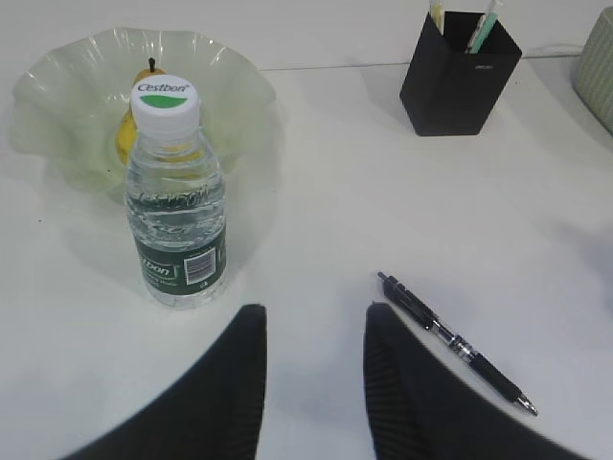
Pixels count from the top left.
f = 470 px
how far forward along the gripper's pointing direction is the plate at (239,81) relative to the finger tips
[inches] 14.7
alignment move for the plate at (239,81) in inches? left 2.8, up 1.1
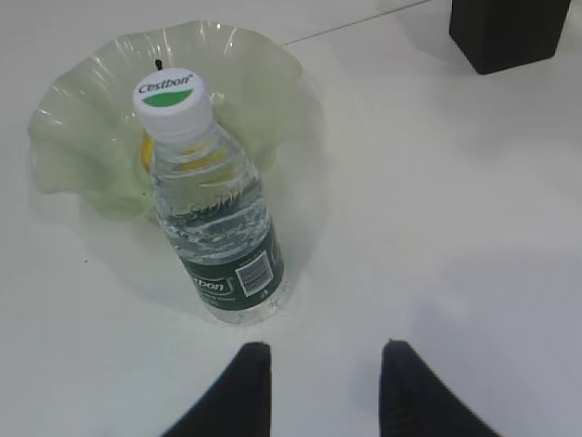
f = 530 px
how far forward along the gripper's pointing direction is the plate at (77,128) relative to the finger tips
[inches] 13.4
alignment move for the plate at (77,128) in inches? left 7.8, up 0.0
